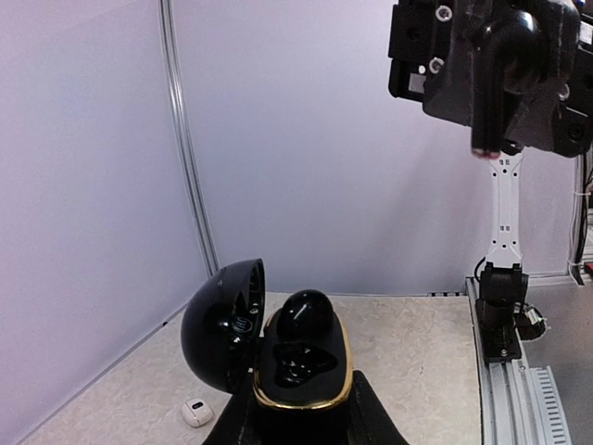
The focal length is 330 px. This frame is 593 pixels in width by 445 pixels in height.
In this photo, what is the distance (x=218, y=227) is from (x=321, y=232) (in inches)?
12.63

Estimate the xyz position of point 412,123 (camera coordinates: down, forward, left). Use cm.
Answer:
(-22.4, 68.5, -26.0)

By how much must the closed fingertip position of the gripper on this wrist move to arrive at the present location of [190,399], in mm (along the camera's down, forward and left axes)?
(257, 402, 188)

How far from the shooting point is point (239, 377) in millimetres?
81

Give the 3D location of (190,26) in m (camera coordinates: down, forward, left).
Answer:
(-0.565, 0.790, 0.307)

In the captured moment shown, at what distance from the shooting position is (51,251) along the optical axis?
1.720 ft

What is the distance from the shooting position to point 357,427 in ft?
0.197

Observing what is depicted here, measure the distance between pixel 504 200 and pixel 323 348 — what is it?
0.520 meters

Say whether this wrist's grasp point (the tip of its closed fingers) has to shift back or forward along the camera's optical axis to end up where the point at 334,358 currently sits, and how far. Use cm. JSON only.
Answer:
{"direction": "back", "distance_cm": 1.8}

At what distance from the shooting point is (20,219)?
1.516 feet

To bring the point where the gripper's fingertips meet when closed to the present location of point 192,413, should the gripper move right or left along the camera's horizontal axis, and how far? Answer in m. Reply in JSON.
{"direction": "left", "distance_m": 0.166}

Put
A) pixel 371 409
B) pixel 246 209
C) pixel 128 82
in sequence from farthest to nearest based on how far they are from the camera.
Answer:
pixel 246 209
pixel 128 82
pixel 371 409

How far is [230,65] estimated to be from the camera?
78.9 cm

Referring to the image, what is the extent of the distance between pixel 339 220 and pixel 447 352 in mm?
423

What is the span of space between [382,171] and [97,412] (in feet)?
2.594

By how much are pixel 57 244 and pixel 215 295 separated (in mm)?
642

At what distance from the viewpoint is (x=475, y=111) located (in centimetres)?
6.0

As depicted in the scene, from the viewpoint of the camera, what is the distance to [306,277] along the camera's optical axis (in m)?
0.904

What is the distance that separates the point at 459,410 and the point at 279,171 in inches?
26.39

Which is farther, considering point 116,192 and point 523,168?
point 116,192

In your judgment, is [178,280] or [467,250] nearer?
[467,250]

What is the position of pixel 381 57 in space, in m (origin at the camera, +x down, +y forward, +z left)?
(-0.376, 0.661, -0.190)

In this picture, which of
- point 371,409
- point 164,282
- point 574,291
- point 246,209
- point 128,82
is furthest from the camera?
point 246,209

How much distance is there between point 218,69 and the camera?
805mm

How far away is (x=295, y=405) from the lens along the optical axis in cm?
6.4

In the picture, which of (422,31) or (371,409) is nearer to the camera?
(371,409)

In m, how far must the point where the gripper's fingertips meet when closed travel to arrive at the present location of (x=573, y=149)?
0.139
